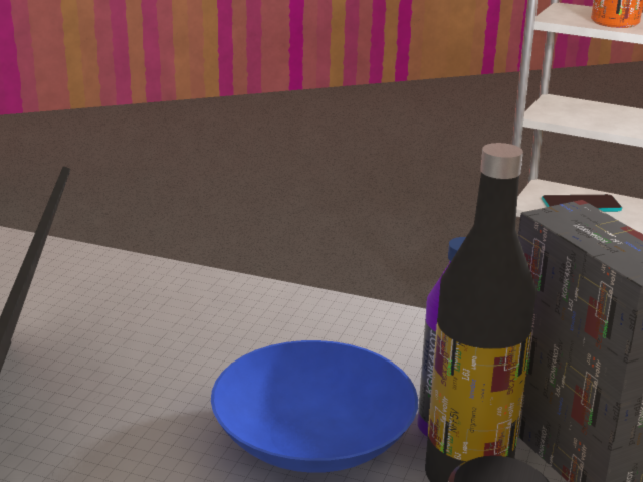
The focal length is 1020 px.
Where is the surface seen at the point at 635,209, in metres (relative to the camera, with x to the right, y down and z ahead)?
(0.626, -0.063, 2.025)

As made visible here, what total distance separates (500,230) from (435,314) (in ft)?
0.445

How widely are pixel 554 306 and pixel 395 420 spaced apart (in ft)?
0.589

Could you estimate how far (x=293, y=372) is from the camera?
3.223 ft

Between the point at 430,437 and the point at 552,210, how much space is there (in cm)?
22.0

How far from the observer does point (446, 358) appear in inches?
32.04

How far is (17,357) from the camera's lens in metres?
1.037

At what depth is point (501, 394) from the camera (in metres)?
0.812

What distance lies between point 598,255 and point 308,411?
0.318 meters

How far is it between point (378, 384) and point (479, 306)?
0.214m

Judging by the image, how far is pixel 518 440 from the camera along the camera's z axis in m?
0.932

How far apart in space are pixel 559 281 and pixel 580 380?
0.272ft

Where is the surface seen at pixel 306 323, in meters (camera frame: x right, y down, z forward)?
(-0.016, 0.091, 1.111)

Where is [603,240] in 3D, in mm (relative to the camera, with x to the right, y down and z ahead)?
(228, 0, 822)

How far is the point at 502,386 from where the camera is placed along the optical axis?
0.808 m

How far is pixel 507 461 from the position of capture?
0.730 m

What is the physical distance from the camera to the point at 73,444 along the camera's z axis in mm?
912

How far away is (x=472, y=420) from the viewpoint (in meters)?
0.821
